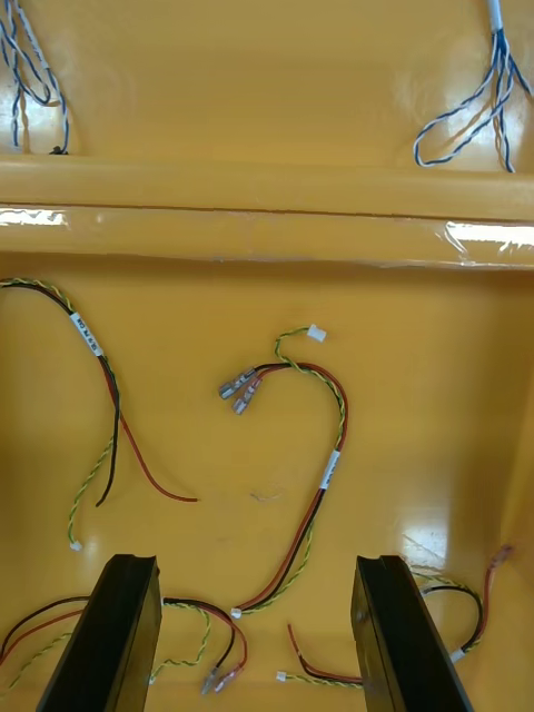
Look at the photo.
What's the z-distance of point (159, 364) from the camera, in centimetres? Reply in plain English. Point (159, 364) lies at roughly 22.4 centimetres from the camera.
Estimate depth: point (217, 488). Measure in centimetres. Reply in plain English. The distance from the camera to point (217, 488) is 24.3 centimetres.
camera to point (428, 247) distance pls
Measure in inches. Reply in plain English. In this image, the depth of point (428, 247) is roughly 5.9 inches.
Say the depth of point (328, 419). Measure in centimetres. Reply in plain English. Point (328, 419) sits 23.5 centimetres from the camera.
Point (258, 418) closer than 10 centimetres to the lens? Nope
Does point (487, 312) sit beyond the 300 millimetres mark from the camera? Nope
